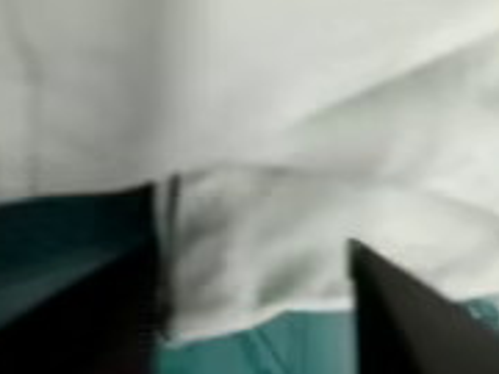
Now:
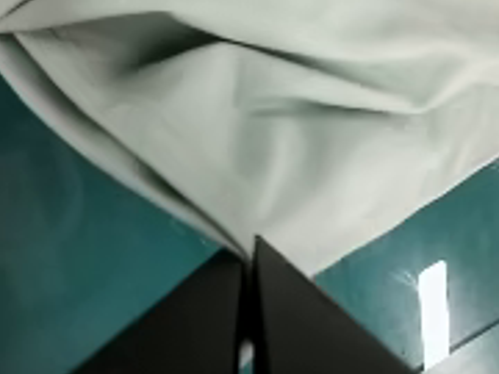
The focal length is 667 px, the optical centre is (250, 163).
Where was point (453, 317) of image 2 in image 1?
out of view
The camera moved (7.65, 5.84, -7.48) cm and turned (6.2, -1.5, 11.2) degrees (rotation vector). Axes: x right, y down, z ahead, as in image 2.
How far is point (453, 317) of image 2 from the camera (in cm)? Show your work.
In image 1: out of view, so can't triangulate
Depth ~ 40.8 cm
